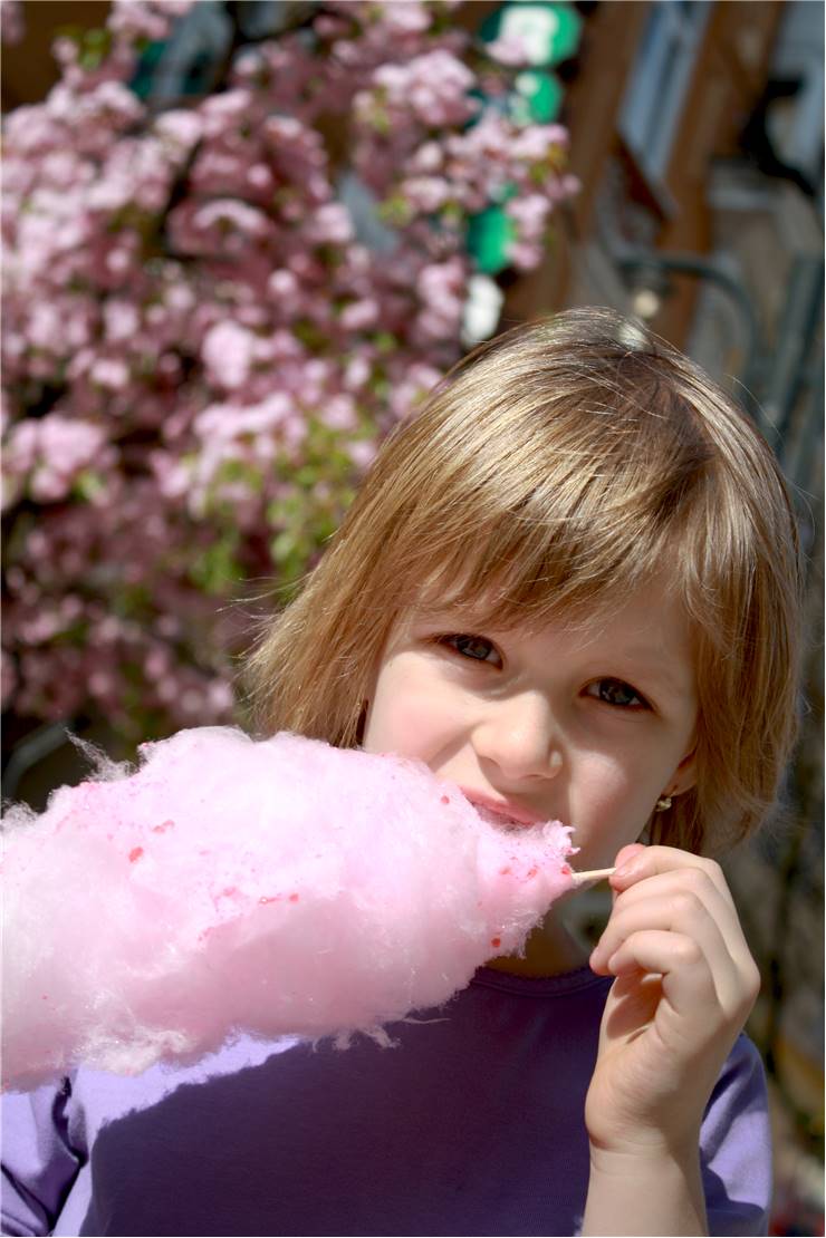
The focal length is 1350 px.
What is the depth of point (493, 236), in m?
6.699
